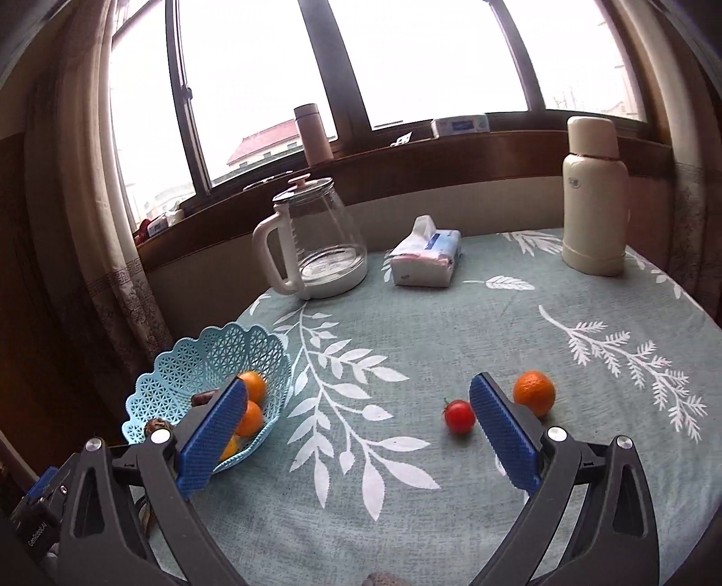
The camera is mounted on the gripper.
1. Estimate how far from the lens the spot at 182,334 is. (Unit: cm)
about 93.5 cm
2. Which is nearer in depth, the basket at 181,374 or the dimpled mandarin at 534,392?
the dimpled mandarin
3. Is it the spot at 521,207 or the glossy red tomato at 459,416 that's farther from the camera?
the spot at 521,207
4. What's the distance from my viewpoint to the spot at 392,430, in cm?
about 22.3 cm
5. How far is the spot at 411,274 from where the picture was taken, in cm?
about 43.0 cm
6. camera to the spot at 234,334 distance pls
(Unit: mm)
about 332 mm
